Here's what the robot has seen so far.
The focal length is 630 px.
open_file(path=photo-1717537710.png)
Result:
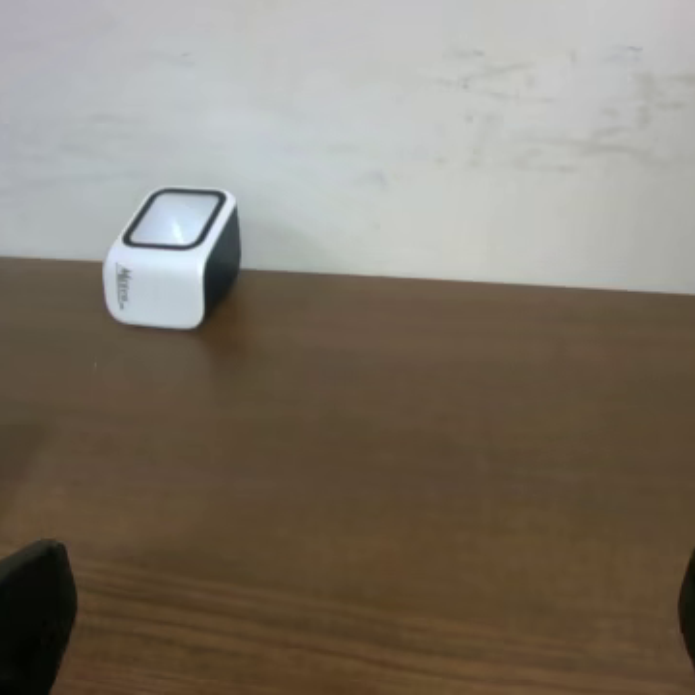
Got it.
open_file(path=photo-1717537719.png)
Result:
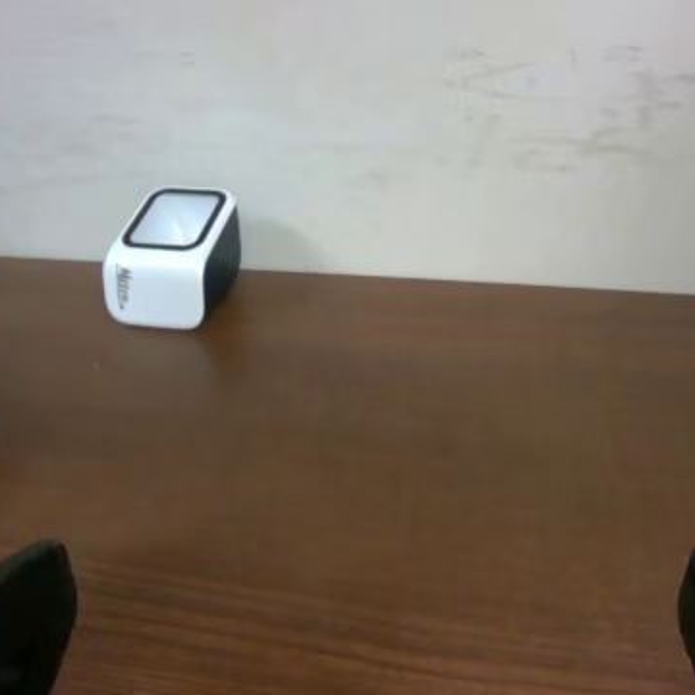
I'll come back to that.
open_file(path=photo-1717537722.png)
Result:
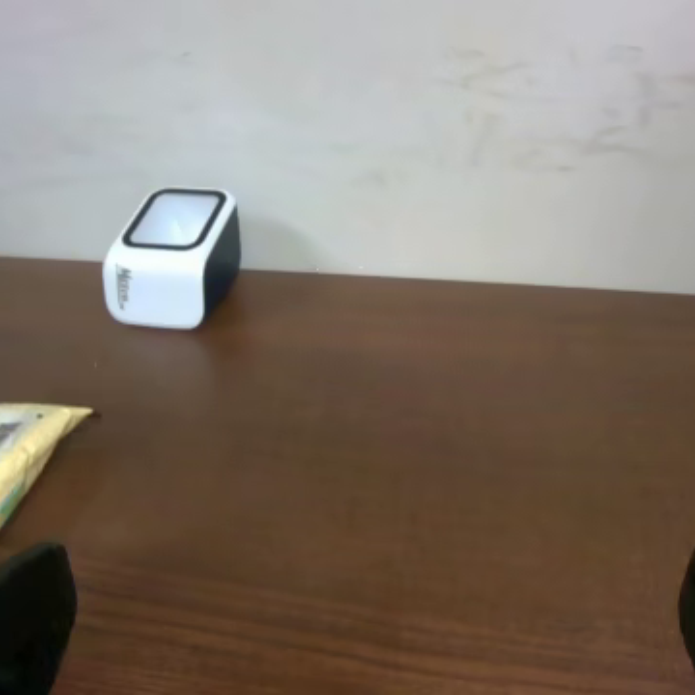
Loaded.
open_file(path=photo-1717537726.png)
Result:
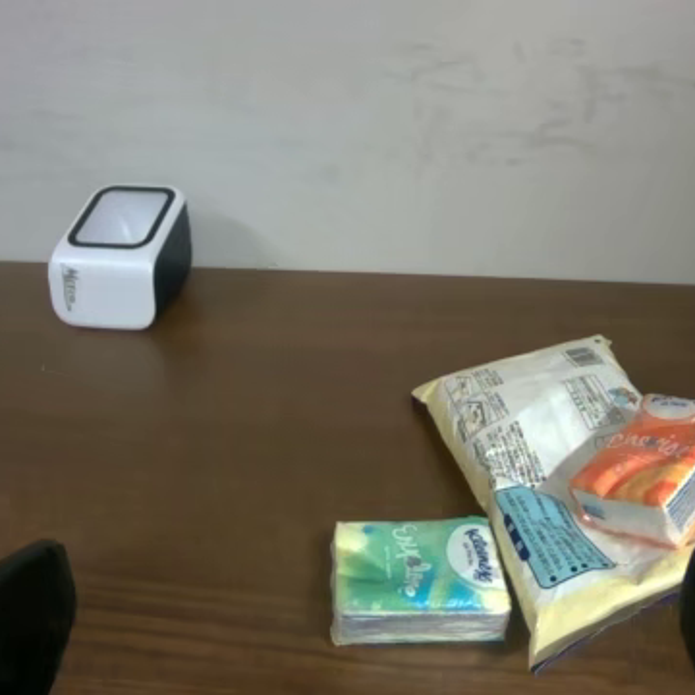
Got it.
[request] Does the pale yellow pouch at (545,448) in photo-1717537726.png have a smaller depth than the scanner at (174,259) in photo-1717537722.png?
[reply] Yep.
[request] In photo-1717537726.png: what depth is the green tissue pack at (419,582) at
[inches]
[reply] 10.3
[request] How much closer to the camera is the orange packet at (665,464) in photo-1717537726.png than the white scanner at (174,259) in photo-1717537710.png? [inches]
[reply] 10.0
